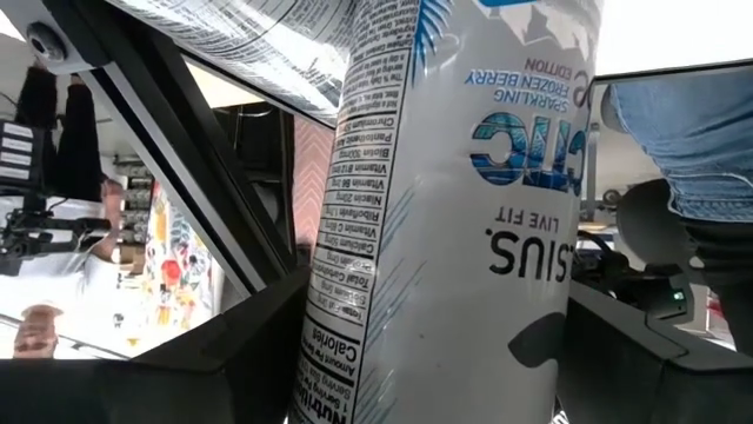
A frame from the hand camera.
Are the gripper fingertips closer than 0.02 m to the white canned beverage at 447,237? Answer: no
